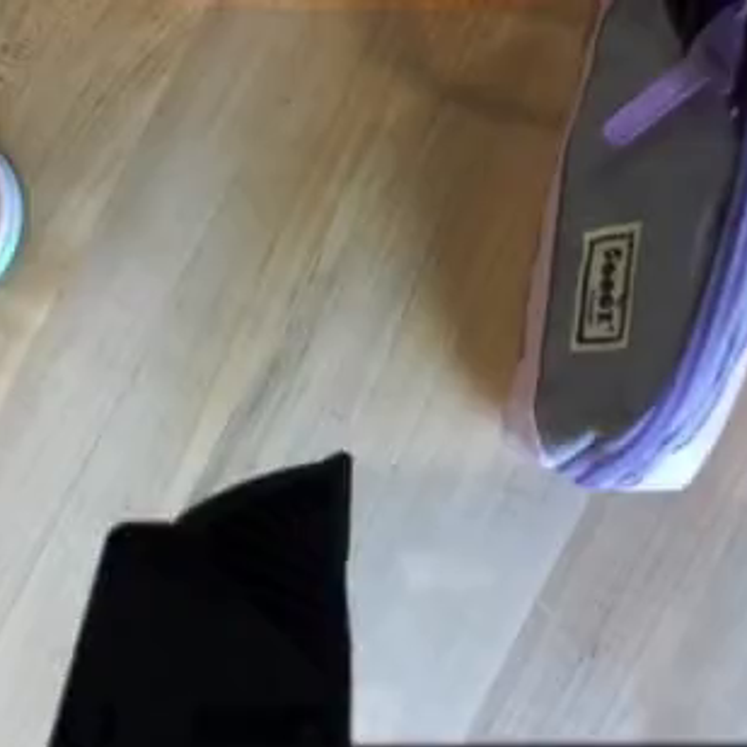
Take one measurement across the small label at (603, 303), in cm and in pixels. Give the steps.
True size: about 3.7 cm
Opposite edges: (599, 349), (612, 229)
Size in the image = sqrt((612 - 599)^2 + (349 - 229)^2) = 121 px
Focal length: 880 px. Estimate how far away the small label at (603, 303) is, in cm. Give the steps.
Distance = focal length * true size / size in the image = 880 * 3.7 / 121 = 26.9 cm
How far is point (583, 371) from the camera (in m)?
0.269
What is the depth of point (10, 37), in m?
0.383
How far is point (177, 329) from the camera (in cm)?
35.7
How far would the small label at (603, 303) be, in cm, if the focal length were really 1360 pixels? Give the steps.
Distance = focal length * true size / size in the image = 1360 * 3.7 / 121 = 41.6 cm
